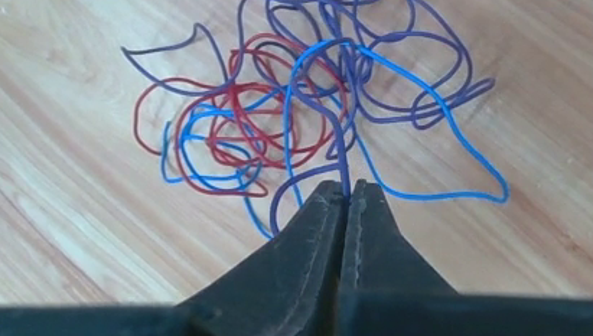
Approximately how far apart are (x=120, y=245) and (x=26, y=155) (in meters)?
0.080

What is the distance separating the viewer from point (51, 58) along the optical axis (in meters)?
0.358

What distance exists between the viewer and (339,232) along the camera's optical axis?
0.109m

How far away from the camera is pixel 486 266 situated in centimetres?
27.2

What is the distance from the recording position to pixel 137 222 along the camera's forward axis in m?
0.350

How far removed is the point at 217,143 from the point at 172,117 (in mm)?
30

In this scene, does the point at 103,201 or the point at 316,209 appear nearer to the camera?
the point at 316,209

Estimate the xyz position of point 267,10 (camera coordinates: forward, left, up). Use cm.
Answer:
(29.7, 1.3, 7.6)

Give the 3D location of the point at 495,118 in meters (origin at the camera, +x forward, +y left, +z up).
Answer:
(0.260, -0.087, 0.021)

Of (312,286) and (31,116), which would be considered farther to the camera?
(31,116)

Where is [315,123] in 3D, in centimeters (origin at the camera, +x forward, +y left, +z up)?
(29.5, -1.0, 2.2)

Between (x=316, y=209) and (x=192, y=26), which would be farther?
(x=192, y=26)

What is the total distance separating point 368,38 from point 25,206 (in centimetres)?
23.2

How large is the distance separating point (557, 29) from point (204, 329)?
0.241m

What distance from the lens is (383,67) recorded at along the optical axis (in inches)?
10.93

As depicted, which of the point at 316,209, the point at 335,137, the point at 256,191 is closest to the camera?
the point at 316,209

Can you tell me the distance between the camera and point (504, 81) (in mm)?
256

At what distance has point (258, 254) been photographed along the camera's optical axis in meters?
0.101

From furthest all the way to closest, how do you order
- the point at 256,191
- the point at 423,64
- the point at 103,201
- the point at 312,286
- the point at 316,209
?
1. the point at 103,201
2. the point at 256,191
3. the point at 423,64
4. the point at 316,209
5. the point at 312,286

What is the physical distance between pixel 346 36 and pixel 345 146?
0.051 meters

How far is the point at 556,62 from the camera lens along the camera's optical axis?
24.6cm

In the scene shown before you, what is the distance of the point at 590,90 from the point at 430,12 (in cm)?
7.6

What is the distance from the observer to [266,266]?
3.71 inches
